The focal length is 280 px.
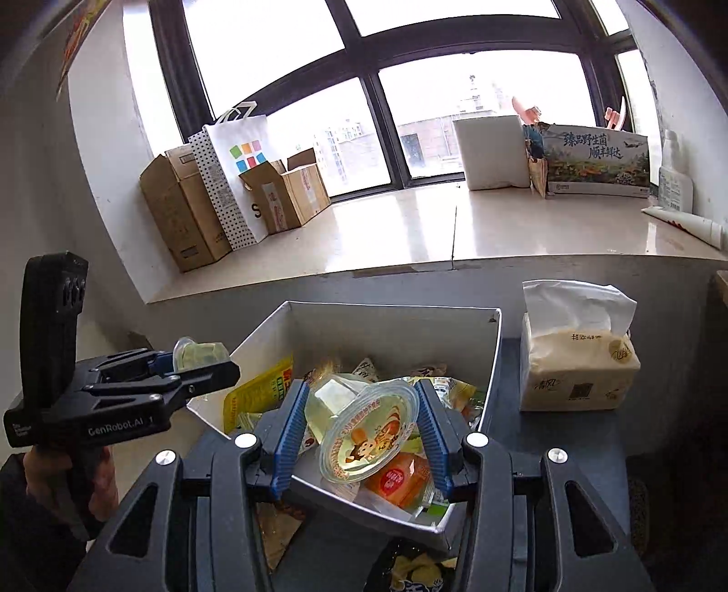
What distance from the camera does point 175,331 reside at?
0.74 meters

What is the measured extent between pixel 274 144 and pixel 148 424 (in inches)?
39.45

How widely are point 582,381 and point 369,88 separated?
89.7 centimetres

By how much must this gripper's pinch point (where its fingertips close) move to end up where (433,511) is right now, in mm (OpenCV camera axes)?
(68, 145, 77)

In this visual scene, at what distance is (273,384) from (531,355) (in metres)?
0.30

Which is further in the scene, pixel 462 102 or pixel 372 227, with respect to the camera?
pixel 462 102

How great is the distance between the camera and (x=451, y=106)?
63.1cm

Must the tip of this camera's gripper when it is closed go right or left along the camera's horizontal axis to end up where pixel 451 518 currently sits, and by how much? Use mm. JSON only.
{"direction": "right", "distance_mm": 53}

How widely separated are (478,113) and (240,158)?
0.73 m

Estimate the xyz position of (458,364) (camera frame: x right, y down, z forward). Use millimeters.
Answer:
(115, 57, 303)

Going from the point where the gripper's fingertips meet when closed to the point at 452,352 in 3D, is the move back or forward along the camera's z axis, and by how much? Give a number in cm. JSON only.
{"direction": "forward", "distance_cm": 17.1}

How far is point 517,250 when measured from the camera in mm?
310

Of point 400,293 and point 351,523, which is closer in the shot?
point 351,523

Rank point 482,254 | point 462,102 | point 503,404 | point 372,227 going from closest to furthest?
point 503,404
point 482,254
point 372,227
point 462,102

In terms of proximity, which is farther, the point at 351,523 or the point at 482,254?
the point at 482,254

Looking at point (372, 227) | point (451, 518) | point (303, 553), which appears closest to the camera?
point (451, 518)

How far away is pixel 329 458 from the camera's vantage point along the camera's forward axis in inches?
4.12

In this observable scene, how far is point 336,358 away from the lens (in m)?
0.36

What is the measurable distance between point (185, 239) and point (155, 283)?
197mm

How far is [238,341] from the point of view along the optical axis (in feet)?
2.04

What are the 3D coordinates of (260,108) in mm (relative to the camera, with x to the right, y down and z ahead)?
(-357, -750, 764)

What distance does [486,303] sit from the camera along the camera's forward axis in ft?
1.15

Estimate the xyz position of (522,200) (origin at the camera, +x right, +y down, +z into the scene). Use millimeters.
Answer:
(334, -235, 466)

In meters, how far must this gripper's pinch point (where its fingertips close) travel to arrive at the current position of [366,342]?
0.23

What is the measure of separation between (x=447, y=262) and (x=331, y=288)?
0.591ft

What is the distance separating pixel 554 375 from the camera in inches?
8.62

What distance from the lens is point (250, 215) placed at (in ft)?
2.44
